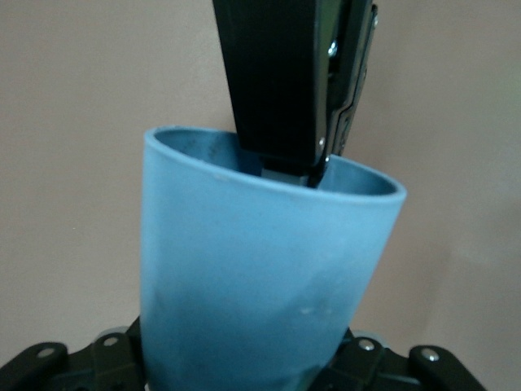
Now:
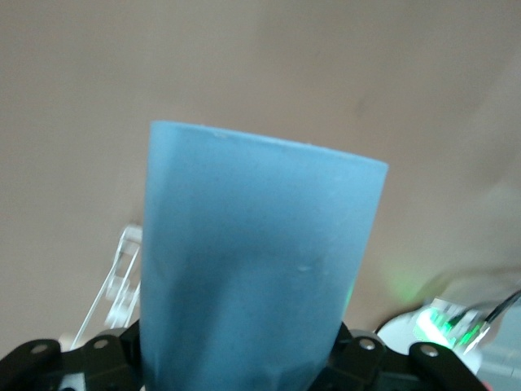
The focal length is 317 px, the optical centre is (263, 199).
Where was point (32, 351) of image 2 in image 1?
on the gripper
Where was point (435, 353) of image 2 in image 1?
on the gripper
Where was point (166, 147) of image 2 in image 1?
moved
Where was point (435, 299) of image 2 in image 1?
out of view
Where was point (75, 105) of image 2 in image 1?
out of view
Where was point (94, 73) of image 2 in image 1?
out of view
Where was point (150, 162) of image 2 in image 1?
moved
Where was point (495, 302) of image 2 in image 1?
out of view
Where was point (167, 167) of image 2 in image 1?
moved
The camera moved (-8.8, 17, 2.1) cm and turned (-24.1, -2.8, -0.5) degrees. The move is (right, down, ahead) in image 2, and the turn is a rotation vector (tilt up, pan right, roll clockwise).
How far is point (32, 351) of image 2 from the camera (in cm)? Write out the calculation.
In image 1: it moves with the camera, so can't triangulate
Depth by eye ≈ 10.0 cm
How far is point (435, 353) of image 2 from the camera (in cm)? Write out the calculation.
In image 1: it moves with the camera, so can't triangulate
Depth by eye ≈ 10.3 cm
